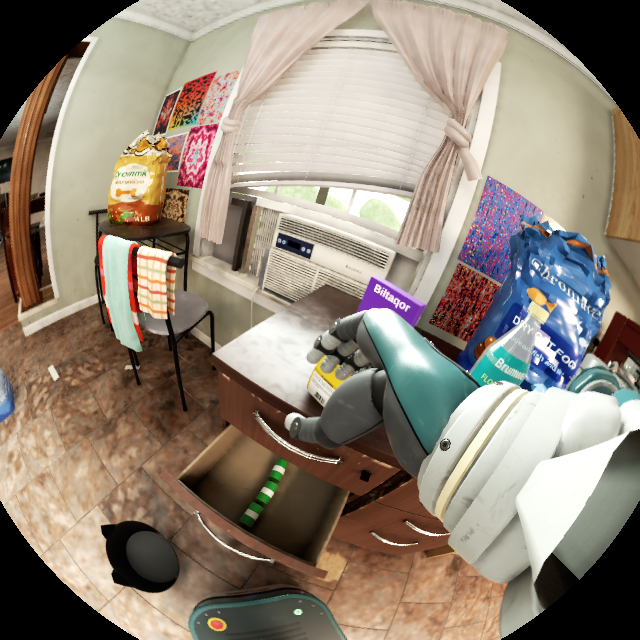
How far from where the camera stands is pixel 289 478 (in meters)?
0.473

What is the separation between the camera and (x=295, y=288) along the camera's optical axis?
34.25 inches

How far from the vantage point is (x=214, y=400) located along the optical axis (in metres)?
1.018

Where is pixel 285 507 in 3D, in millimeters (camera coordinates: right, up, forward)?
(-84, -456, 398)

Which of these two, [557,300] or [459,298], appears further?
[459,298]

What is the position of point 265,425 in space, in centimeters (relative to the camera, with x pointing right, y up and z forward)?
(-9.0, -17.3, 32.8)

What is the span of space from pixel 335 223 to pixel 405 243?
0.302 metres

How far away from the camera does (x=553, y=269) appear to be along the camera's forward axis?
0.905 ft

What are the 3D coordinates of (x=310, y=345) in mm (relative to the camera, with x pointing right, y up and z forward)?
(-19, -52, 446)

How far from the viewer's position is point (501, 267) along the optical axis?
579mm

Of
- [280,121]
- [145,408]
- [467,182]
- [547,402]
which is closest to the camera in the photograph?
[547,402]

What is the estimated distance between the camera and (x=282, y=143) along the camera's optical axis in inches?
29.69

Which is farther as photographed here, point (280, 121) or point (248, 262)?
point (248, 262)

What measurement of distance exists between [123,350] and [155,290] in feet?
3.028

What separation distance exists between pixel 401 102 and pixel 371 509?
125.7 centimetres

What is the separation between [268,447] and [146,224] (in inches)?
45.58

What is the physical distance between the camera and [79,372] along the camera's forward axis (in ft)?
2.324

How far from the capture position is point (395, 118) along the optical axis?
1.768 feet

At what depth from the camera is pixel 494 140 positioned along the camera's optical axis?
411 millimetres

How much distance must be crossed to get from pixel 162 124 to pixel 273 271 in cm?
159.0

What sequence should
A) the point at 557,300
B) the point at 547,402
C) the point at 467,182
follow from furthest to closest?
1. the point at 467,182
2. the point at 557,300
3. the point at 547,402

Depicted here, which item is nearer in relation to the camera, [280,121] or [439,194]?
[439,194]

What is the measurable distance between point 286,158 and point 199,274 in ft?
2.646
